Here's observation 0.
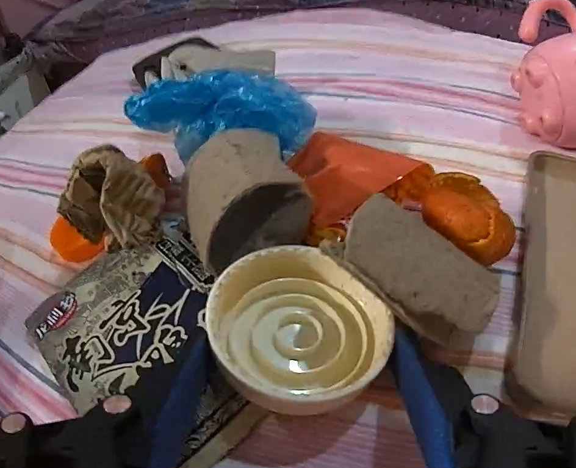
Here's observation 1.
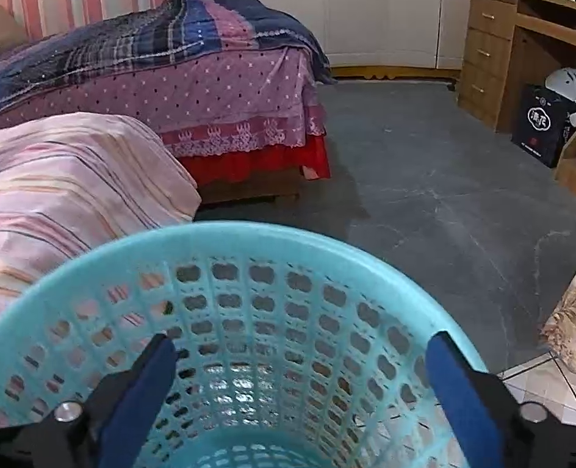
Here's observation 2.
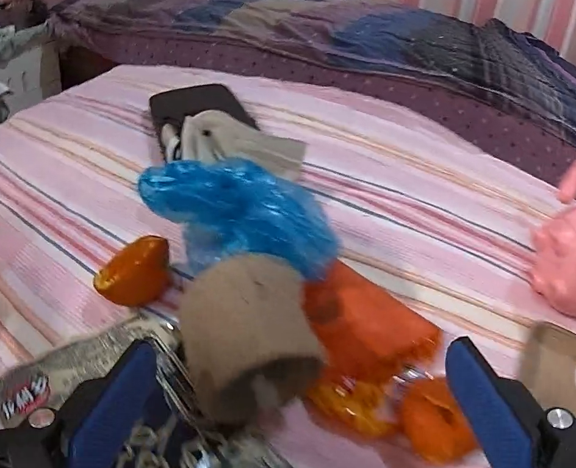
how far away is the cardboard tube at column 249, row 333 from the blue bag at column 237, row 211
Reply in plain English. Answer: Measured point to point, the blue bag at column 237, row 211 and the cardboard tube at column 249, row 333 are 6.2 cm apart.
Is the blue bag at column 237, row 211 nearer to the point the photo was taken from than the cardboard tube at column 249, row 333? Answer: No
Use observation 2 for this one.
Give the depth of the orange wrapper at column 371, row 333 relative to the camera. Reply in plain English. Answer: Seen from the camera, the orange wrapper at column 371, row 333 lies at a depth of 15.3 cm.
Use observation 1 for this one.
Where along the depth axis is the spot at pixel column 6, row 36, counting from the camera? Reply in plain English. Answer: Along the camera's viewing axis, the spot at pixel column 6, row 36 is 181.0 cm out.
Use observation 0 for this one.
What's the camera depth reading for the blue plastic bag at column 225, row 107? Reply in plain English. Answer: Judging by eye, the blue plastic bag at column 225, row 107 is 17.2 cm from the camera.
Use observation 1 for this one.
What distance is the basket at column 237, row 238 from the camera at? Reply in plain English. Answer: The camera's distance to the basket at column 237, row 238 comes out to 21.7 cm.
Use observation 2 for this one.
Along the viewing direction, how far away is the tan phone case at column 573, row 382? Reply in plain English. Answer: The range from the camera to the tan phone case at column 573, row 382 is 15.1 cm.
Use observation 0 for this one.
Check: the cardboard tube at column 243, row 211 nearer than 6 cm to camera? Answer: No
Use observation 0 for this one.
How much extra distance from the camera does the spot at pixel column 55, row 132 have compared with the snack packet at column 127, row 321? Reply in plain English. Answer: The additional distance from the camera to the spot at pixel column 55, row 132, beyond the snack packet at column 127, row 321, is 15.8 cm.
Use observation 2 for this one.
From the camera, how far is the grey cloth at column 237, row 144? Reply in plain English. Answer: The camera's distance to the grey cloth at column 237, row 144 comes out to 22.5 cm.
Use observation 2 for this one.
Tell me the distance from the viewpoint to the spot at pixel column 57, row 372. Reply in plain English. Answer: The camera sees the spot at pixel column 57, row 372 at a depth of 13.0 cm.
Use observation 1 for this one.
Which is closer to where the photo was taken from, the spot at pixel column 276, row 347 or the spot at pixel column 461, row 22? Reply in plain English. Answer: Of the spot at pixel column 276, row 347 and the spot at pixel column 461, row 22, nearest the camera position is the spot at pixel column 276, row 347.
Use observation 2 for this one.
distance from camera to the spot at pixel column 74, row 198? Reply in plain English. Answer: The spot at pixel column 74, row 198 appears at a camera distance of 22.8 cm.
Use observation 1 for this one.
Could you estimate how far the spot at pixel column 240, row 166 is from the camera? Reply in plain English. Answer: Measured from the camera, the spot at pixel column 240, row 166 is 95.1 cm away.
